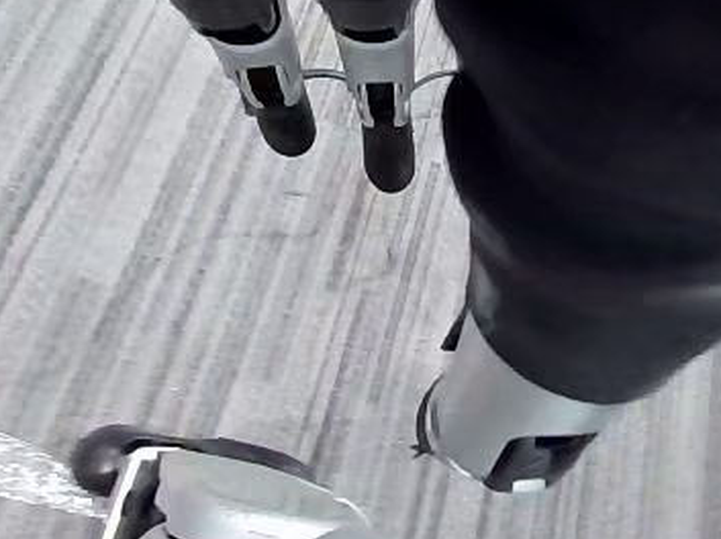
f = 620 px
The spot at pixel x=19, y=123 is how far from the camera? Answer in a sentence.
The distance between the lens and the spot at pixel x=19, y=123 is 64.1 centimetres.

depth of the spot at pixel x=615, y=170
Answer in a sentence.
The camera is separated from the spot at pixel x=615, y=170 by 7.2 centimetres.

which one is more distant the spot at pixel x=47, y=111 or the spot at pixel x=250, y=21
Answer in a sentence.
Checking the spot at pixel x=47, y=111 against the spot at pixel x=250, y=21, the farther from the camera turns out to be the spot at pixel x=47, y=111.

